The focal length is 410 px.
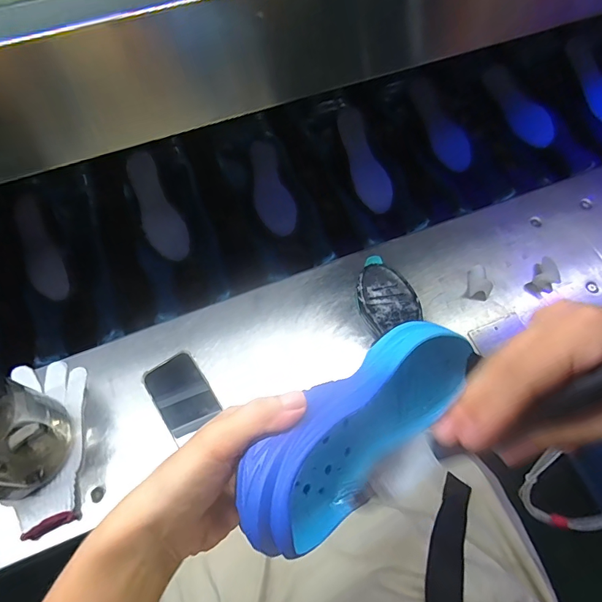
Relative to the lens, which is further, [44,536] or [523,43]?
[523,43]

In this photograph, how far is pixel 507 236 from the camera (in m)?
0.691

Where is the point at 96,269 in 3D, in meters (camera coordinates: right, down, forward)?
(-0.354, -0.055, 0.706)

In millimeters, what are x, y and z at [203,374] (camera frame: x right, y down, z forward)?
(-136, 104, 572)

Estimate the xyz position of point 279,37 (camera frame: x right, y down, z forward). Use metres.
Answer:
(-0.037, -0.457, 0.706)

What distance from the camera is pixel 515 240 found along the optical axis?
0.690m

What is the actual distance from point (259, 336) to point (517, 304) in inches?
15.71

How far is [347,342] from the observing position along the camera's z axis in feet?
1.889

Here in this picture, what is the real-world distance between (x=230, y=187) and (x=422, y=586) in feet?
2.238

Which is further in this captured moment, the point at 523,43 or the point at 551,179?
the point at 523,43

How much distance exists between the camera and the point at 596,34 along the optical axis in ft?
2.899

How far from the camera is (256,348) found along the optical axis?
23.24 inches

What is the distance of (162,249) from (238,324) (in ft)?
0.718

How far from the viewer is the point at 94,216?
2.470 feet

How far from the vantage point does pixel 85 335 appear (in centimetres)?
66.5

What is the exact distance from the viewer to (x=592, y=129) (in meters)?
0.918

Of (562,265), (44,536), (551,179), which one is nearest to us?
(44,536)

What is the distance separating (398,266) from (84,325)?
1.713ft

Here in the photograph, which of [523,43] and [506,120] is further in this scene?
[523,43]

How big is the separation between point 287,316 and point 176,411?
203 millimetres

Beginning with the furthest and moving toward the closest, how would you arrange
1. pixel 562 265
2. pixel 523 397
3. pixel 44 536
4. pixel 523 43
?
pixel 523 43 > pixel 562 265 > pixel 44 536 > pixel 523 397

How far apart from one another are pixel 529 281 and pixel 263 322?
0.430 m

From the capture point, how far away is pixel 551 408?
179 millimetres
